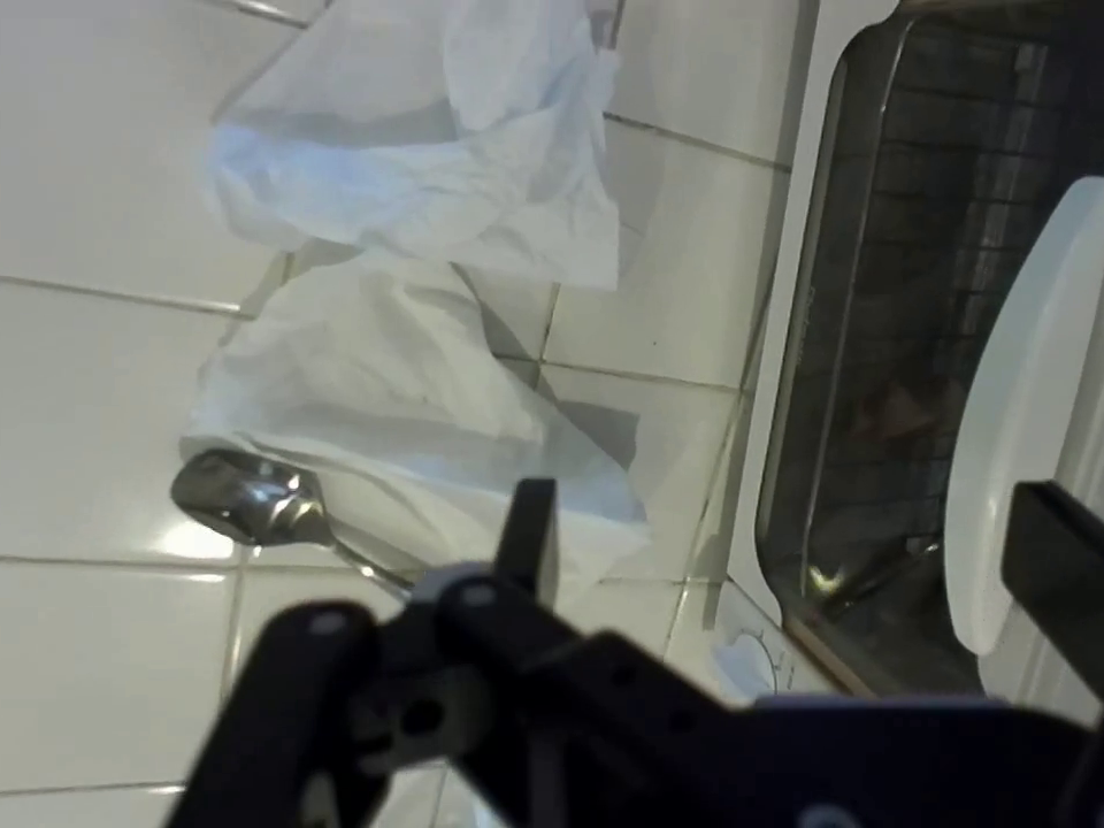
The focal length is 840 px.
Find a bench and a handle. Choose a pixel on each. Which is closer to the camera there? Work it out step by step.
Bench: at (62, 424), depth ≈ 32.6 cm
Handle: at (1012, 424), depth ≈ 23.0 cm
Compare the depths: 23.0 < 32.6
Closer to the camera: handle
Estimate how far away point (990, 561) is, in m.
0.249
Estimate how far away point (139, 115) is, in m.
0.303
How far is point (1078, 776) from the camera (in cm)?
7.7
